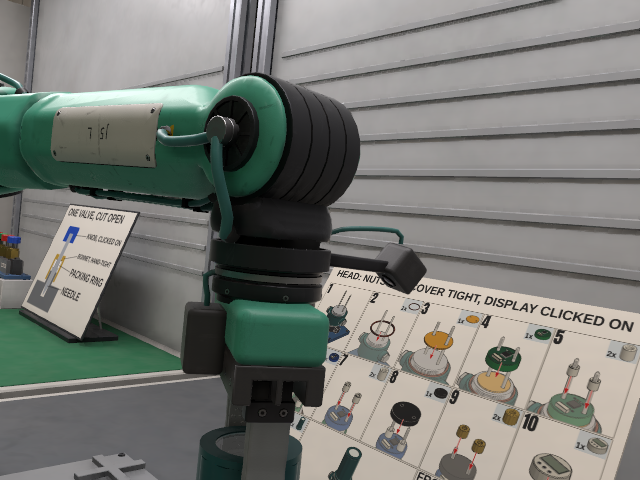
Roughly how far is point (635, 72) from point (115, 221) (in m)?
1.15

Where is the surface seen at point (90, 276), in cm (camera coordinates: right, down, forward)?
(-53.4, 8.5, 140.5)

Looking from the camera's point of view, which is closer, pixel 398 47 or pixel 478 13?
pixel 478 13

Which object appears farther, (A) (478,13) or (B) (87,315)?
(B) (87,315)

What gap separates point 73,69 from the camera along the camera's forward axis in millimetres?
1945

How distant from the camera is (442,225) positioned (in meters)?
0.85

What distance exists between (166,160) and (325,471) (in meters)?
0.43

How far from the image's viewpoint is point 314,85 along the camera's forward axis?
106.6cm

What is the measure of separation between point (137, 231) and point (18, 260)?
39.8cm

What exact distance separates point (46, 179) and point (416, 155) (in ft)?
1.79

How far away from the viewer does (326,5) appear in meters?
1.05

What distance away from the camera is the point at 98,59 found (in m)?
1.80

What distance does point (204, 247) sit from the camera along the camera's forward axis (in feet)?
4.25

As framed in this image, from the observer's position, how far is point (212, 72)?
131.3cm

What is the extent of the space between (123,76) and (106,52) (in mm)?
158

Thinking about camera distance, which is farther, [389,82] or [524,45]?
[389,82]

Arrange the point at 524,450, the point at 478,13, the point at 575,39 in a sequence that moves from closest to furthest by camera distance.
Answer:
the point at 524,450
the point at 575,39
the point at 478,13

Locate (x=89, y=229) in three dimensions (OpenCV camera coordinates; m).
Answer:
(-0.581, -0.026, 1.522)

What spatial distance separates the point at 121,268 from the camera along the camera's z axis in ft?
5.24

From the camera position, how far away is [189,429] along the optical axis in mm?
879

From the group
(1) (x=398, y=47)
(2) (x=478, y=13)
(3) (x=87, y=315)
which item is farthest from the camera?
(3) (x=87, y=315)

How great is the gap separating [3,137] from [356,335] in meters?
0.44

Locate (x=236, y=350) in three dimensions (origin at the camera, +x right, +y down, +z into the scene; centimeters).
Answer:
(-4.1, 5.4, 29.5)
